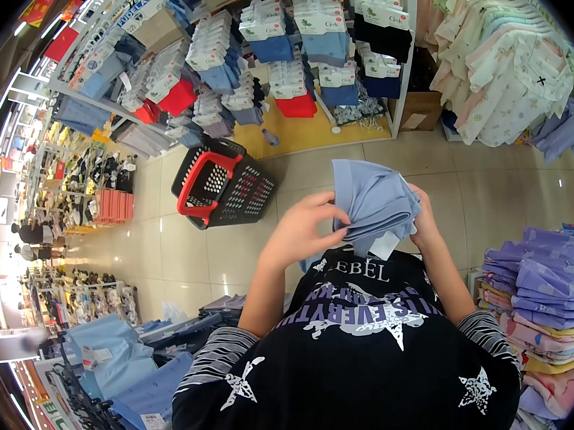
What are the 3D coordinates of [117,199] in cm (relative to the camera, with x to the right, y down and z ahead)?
(-183.0, -19.1, 188.1)

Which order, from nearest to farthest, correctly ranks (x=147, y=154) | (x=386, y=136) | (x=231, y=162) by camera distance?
(x=231, y=162)
(x=147, y=154)
(x=386, y=136)

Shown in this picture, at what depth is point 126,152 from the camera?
2294 millimetres

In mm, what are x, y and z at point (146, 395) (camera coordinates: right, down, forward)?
(-309, 390, 283)

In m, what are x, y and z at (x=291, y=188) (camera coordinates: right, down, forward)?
(0.027, -0.170, 1.438)

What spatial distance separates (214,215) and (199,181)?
17.71 inches

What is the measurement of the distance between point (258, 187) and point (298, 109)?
52.3cm

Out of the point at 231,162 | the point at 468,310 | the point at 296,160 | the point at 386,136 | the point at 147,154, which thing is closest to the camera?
the point at 468,310

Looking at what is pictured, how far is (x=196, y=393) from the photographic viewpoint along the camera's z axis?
153 millimetres

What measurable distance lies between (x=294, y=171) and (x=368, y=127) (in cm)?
56.8

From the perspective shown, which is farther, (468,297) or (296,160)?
(296,160)

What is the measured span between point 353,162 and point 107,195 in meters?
2.455

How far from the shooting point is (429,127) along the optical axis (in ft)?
3.782

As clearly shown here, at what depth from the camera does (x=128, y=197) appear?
6.616 feet

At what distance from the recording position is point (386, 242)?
1.094ft

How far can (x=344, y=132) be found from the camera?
1.312 meters

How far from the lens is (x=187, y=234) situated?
5.644 ft

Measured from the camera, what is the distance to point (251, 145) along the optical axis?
1513mm

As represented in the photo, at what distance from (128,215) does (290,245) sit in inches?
98.03

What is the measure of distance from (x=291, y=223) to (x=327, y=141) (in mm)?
1180

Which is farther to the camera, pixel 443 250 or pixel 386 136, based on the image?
pixel 386 136

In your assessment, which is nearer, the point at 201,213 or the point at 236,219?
the point at 201,213

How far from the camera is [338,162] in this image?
32.1 cm
